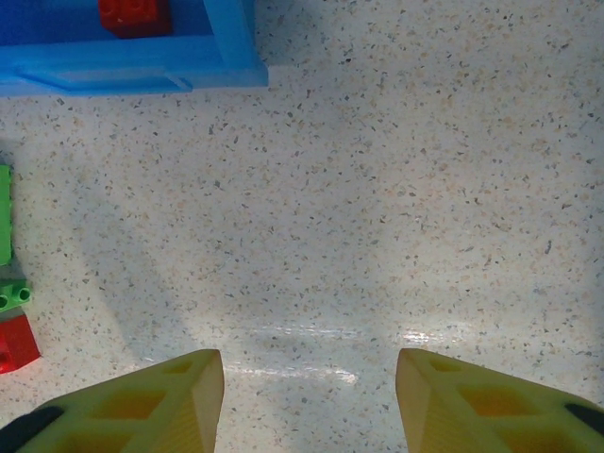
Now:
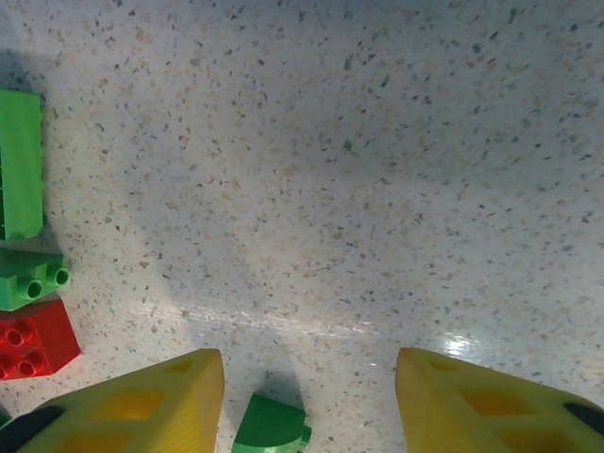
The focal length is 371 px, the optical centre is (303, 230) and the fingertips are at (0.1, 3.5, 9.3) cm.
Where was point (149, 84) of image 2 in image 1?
[83, 153]
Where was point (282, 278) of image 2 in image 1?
[184, 282]
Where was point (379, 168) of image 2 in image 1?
[240, 197]
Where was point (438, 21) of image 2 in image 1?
[263, 100]
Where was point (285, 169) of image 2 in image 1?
[178, 203]
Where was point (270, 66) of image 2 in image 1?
[162, 135]
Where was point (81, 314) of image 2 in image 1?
[40, 325]
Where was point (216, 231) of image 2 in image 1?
[135, 251]
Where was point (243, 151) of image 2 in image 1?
[149, 193]
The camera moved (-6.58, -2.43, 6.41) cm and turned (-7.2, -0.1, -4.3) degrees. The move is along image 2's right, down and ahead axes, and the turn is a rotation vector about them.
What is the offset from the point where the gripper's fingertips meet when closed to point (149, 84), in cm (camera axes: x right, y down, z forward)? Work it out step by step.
In image 1: (83, 153)
Lens distortion: small
With the camera's turn undone = (83, 153) rotated by (7.2, 0.1, 4.3) degrees = (84, 86)
Disparity in x = 84 - 149 = -65 px
Pixels from centre = 84 - 303 = -219 px
Depth = (focal length · move right - pixels from centre · move ahead) / disparity = (371 · (-6.58) - (-219) · 6.41) / (-65) = (-2441.18 - (-1403.79)) / (-65) = -1037.39 / (-65) = 16.0 cm
Right of the camera = (x - centre x) · depth / focal length = (149 - 303) · 16.0 / 371 = -6.6 cm
Down from the camera = (y - centre y) · depth / focal length = (84 - 230) · 16.0 / 371 = -6.3 cm
From the fingertips = (right, down, depth) - fingertips = (-6.6, -6.3, 16.0) - (0.1, 3.5, 9.3) = (-6.7, -9.8, 6.7) cm
Between the fingers? no
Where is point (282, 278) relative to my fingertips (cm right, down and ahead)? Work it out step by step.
In image 1: (184, 282)
Lens distortion: small
With the camera's turn undone = (184, 282) rotated by (7.2, 0.1, 4.3) degrees = (184, 226)
Disparity in x = 184 - 282 = -98 px
Pixels from centre = 184 - 303 = -119 px
Depth = (focal length · move right - pixels from centre · move ahead) / disparity = (371 · (-6.58) - (-119) · 6.41) / (-98) = (-2441.18 - (-762.79)) / (-98) = -1678.39 / (-98) = 17.1 cm
Right of the camera = (x - centre x) · depth / focal length = (282 - 303) · 17.1 / 371 = -1.0 cm
Down from the camera = (y - centre y) · depth / focal length = (278 - 230) · 17.1 / 371 = 2.2 cm
From the fingertips = (right, down, depth) - fingertips = (-1.0, 2.2, 17.1) - (0.1, 3.5, 9.3) = (-1.1, -1.3, 7.8) cm
Between the fingers? no
